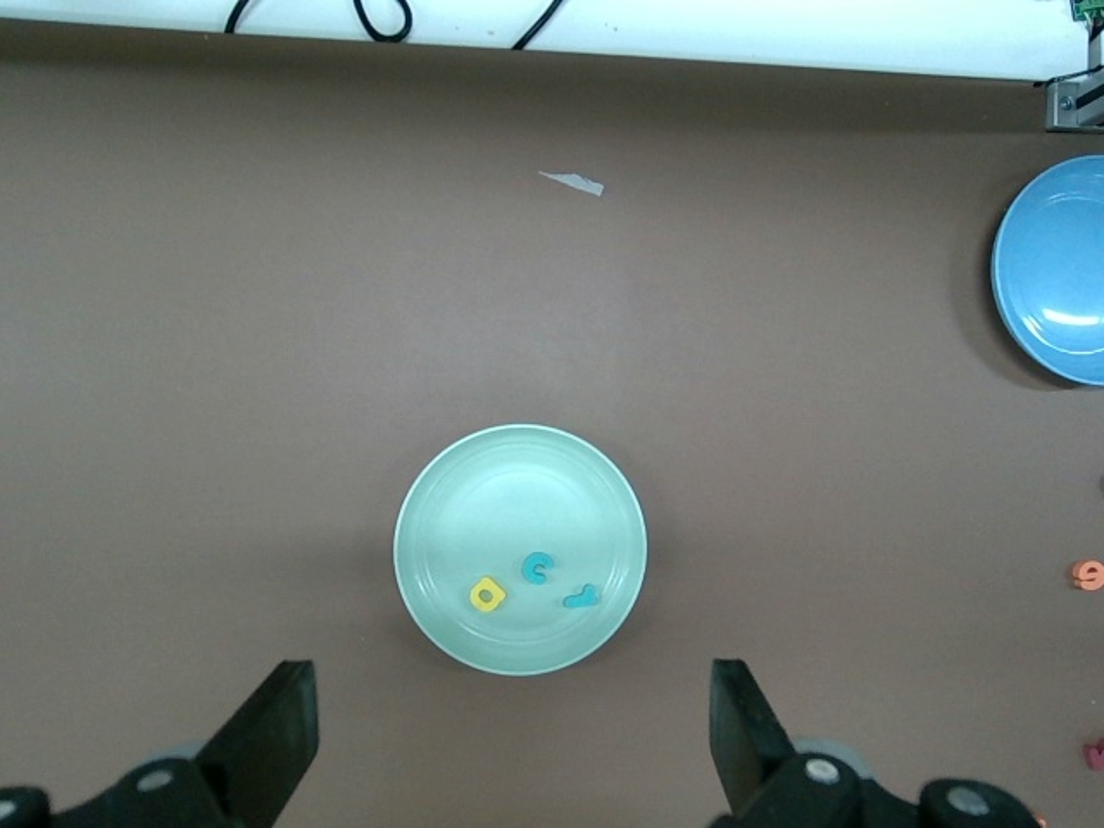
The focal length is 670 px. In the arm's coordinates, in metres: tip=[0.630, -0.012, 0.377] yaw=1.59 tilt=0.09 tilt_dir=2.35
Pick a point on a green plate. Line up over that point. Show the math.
Green plate: at (523, 508)
Spot straight below the gripper: (514, 488)
Offset right in the picture ≈ 0.007 m
Offset up in the picture ≈ -0.016 m
Picture right, in the arm's axes = (cos(yaw), sin(yaw)) = (cos(1.59), sin(1.59)) = (-0.019, 1.000)
Picture up, in the arm's axes = (-sin(yaw), cos(yaw)) = (-1.000, -0.019)
Move = offset right · picture right + offset up · picture up = 0.007 · (-0.019, 1.000) + (-0.016) · (-1.000, -0.019) = (0.016, 0.007) m
New position = tip + move = (0.630, -0.012) + (0.016, 0.007) = (0.646, -0.005) m
Distance to move = √(0.016² + 0.007²) = 0.017 m
Already lined up (within 0.02 m)? 0.017 < 0.02, so yes
